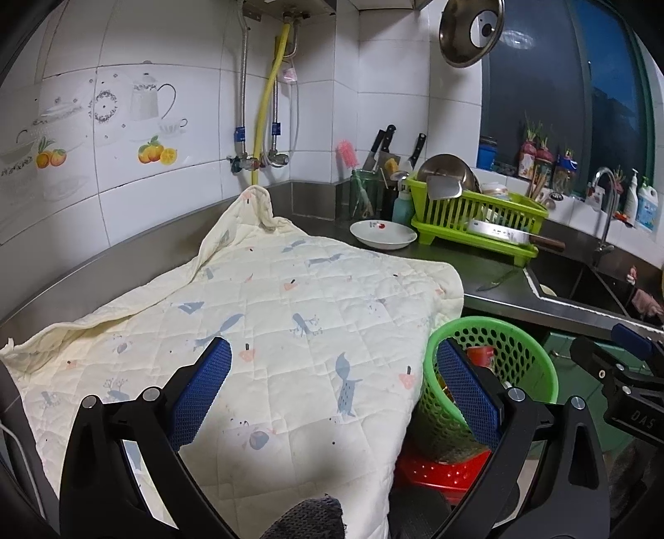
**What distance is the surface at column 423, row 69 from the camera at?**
~69.8 cm

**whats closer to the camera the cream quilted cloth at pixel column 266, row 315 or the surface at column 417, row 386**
The surface at column 417, row 386

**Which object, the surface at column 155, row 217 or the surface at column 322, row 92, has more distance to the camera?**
The surface at column 322, row 92

